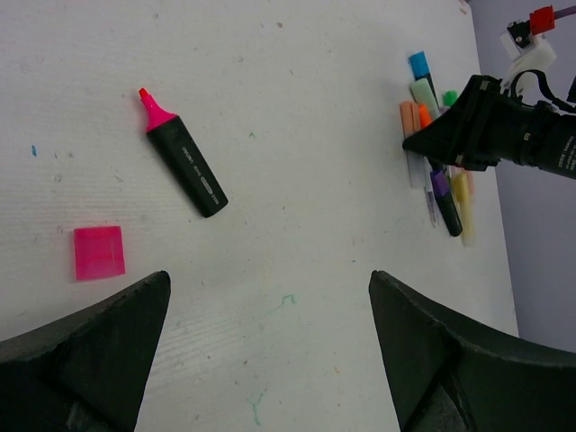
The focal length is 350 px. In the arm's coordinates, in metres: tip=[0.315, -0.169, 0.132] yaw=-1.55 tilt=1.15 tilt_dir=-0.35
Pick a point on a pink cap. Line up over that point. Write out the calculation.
Pink cap: at (99, 252)
Where the gripper would land: (166, 277)
Gap right in the image ≈ -0.047 m
Gap up in the image ≈ 0.014 m
Image right, in the arm's axes = (cos(yaw), sin(yaw)) = (cos(-1.55), sin(-1.55)) = (0.021, -1.000)
Image up, in the arm's axes = (-sin(yaw), cos(yaw)) = (1.000, 0.021)
Move = gap right × image right + gap up × image up = -0.047 × (0.021, -1.000) + 0.014 × (1.000, 0.021) = (0.013, 0.047) m
New position = tip + move = (0.315, -0.169) + (0.013, 0.047) = (0.328, -0.122) m
Distance to move = √(0.013² + 0.047²) = 0.049 m
Lined up to begin with (within 0.02 m)? 0.049 ≥ 0.02, so no
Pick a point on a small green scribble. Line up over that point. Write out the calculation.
Small green scribble: at (255, 404)
Where the gripper would land: (166, 277)
Gap right in the image ≈ 0.077 m
Gap up in the image ≈ -0.101 m
Image right, in the arm's axes = (cos(yaw), sin(yaw)) = (cos(-1.55), sin(-1.55)) = (0.021, -1.000)
Image up, in the arm's axes = (-sin(yaw), cos(yaw)) = (1.000, 0.021)
Move = gap right × image right + gap up × image up = 0.077 × (0.021, -1.000) + (-0.101) × (1.000, 0.021) = (-0.099, -0.079) m
New position = tip + move = (0.315, -0.169) + (-0.099, -0.079) = (0.216, -0.248) m
Distance to move = √((-0.099)² + (-0.079)²) = 0.127 m
Lined up to begin with (within 0.02 m)? 0.127 ≥ 0.02, so no
